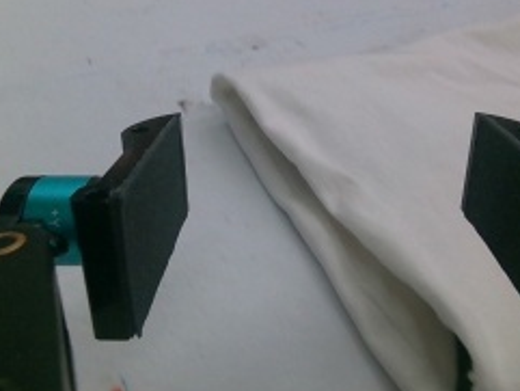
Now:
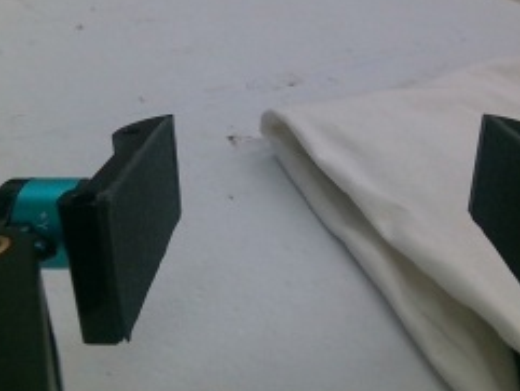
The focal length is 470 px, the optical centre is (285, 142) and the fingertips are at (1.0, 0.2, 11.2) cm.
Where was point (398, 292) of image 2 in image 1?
[339, 269]
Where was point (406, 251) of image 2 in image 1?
[351, 227]
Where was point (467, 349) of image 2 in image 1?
[405, 329]
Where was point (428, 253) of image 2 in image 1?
[373, 229]
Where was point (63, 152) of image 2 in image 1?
out of view
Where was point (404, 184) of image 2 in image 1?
[358, 155]
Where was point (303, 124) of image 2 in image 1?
[252, 89]
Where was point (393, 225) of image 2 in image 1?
[340, 199]
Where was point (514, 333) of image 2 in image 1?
[452, 314]
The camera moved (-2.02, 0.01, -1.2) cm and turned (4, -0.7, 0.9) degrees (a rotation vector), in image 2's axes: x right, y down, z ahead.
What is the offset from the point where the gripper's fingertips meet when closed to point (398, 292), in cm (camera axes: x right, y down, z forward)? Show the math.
Match in image 1: (339, 269)
Lens distortion: small
Without the rotation = (339, 269) rotated by (-4, 0.7, -0.9) degrees = (348, 304)
Parallax in x = 348 - 398 = -50 px
Pixels from centre = 348 - 285 = 63 px
Depth = (focal length * move right - pixels from centre * move ahead) / parallax = (470 * (-2.02) - 63 * (-1.2)) / (-50) = (-949.4 - (-75.6)) / (-50) = -873.8 / (-50) = 17.5 cm
Right of the camera = (x - centre x) * depth / focal length = (398 - 285) * 17.5 / 470 = 4.2 cm
Down from the camera = (y - centre y) * depth / focal length = (292 - 142) * 17.5 / 470 = 5.6 cm
Offset = (right, down, depth) - fingertips = (4.2, 5.6, 17.5) - (1.0, 0.2, 11.2) = (3.2, 5.4, 6.3) cm
If I closed now, would that point be between the fingertips? no
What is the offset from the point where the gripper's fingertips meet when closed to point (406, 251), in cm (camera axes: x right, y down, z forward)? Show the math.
Match in image 1: (351, 227)
Lens distortion: small
Without the rotation = (351, 227) rotated by (-4, 0.7, -0.9) degrees = (360, 260)
Parallax in x = 360 - 406 = -46 px
Pixels from centre = 360 - 285 = 75 px
Depth = (focal length * move right - pixels from centre * move ahead) / parallax = (470 * (-2.02) - 75 * (-1.2)) / (-46) = (-949.4 - (-90)) / (-46) = -859.4 / (-46) = 18.7 cm
Right of the camera = (x - centre x) * depth / focal length = (406 - 285) * 18.7 / 470 = 4.8 cm
Down from the camera = (y - centre y) * depth / focal length = (251 - 142) * 18.7 / 470 = 4.3 cm
Offset = (right, down, depth) - fingertips = (4.8, 4.3, 18.7) - (1.0, 0.2, 11.2) = (3.8, 4.1, 7.5) cm
If I closed now, would that point be between the fingertips? no
